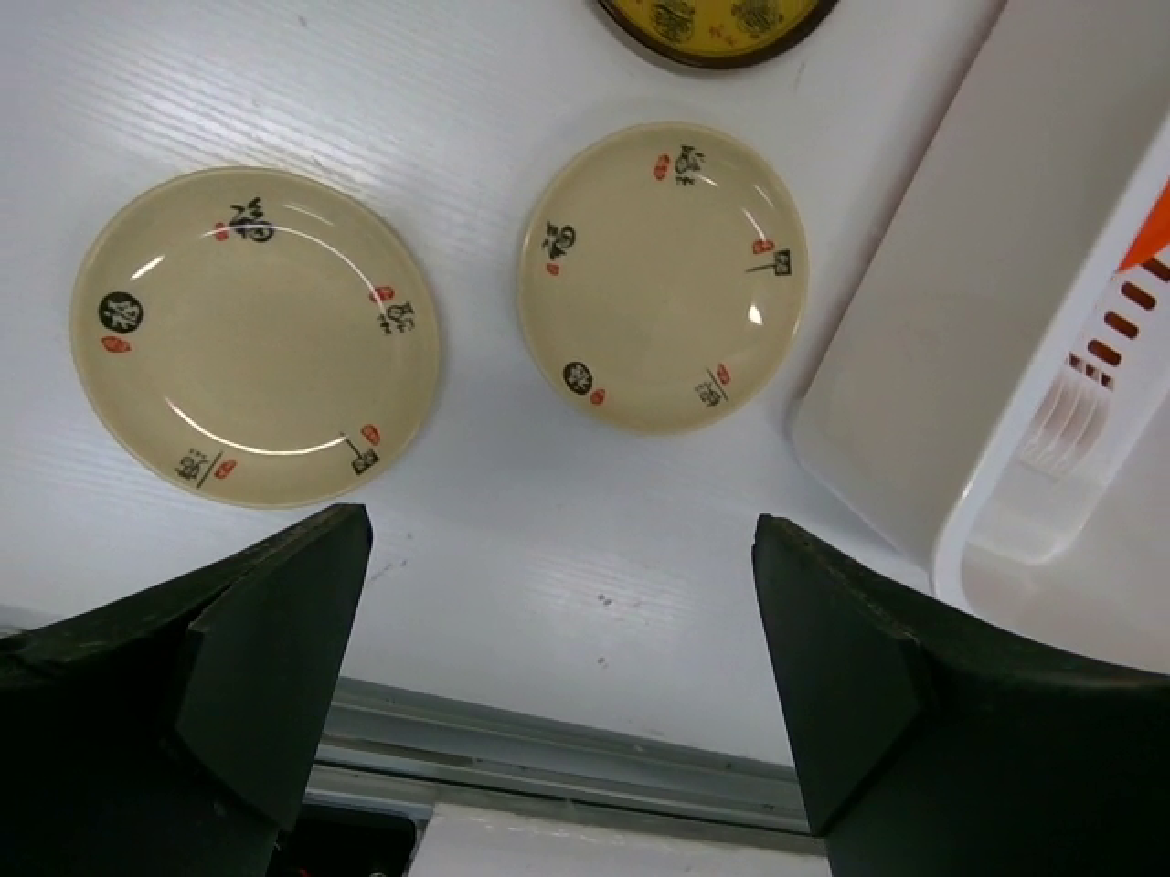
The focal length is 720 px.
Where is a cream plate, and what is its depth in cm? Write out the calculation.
Position in the image: (258, 329)
Edge pixels: (72, 337), (437, 337)
Size in the image = 437 - 72 = 365 px
Physical size ≈ 15.1 cm
Distance = focal length × physical size / size in the image = 720 × 15.1 / 365 = 29.8 cm
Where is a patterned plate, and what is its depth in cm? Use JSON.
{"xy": [688, 31], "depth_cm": 32.9}
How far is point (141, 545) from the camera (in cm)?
34.3
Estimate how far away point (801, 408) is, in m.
0.381
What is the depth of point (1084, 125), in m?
0.254
